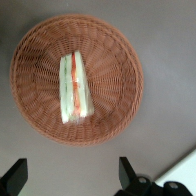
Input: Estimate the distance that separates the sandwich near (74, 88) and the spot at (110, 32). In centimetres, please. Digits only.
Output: 12.9
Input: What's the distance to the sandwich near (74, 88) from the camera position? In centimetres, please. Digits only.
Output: 30.1
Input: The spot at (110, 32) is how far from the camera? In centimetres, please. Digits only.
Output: 31.0
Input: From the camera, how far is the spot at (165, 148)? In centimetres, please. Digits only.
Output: 44.6
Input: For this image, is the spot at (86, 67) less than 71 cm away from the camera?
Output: Yes
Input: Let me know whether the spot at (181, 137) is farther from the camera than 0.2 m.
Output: Yes
